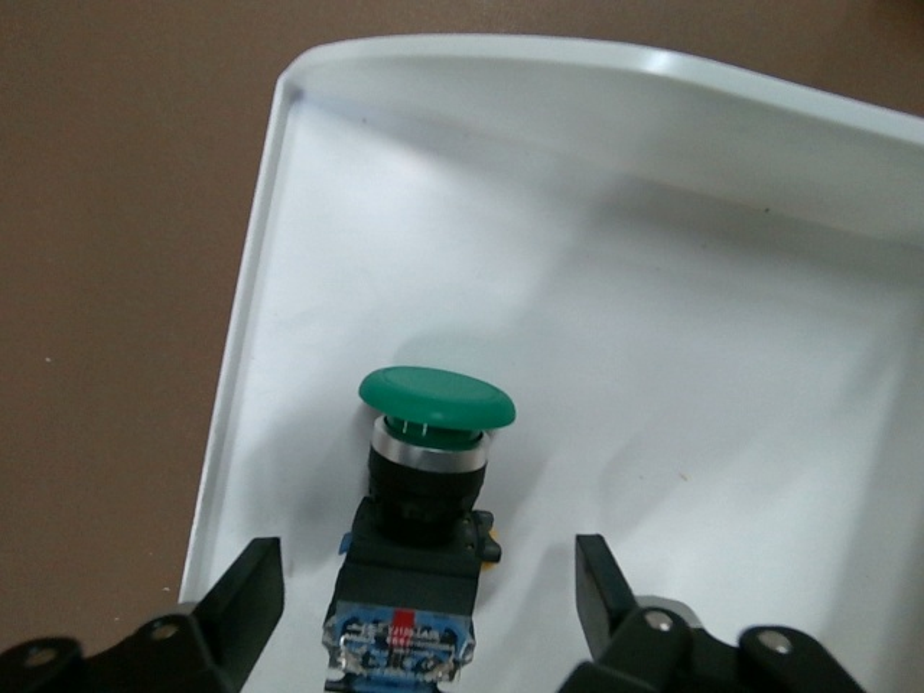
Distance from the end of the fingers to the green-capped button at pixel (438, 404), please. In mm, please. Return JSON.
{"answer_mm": 61}
